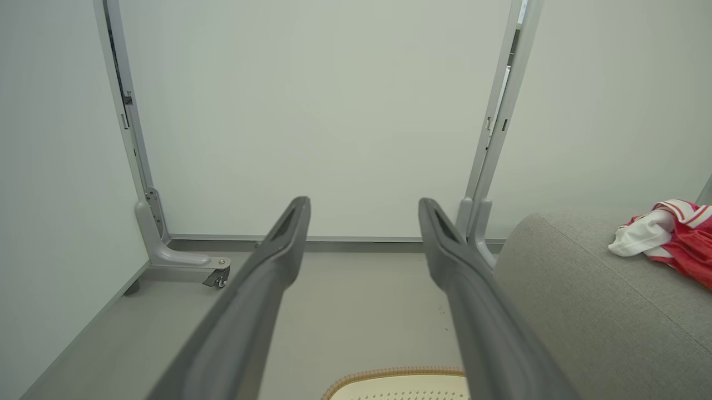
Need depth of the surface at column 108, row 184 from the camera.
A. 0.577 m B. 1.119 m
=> A.
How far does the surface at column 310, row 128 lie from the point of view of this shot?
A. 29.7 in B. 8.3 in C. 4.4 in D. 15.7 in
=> A.
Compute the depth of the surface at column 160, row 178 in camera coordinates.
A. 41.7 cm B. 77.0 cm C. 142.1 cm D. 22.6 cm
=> B.
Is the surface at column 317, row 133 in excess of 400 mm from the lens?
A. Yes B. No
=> A.
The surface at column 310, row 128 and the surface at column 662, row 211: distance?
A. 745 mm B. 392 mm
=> A.
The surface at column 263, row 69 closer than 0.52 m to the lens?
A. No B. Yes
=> A.
